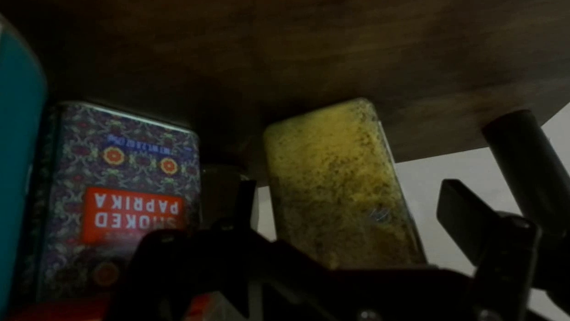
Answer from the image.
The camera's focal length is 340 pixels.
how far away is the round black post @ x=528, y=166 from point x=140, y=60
Roughly 20.5 cm.
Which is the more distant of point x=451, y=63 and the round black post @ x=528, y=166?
The round black post @ x=528, y=166.
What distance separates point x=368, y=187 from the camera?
Roughly 13.6 cm.
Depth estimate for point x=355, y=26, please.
Roughly 12.2 cm.
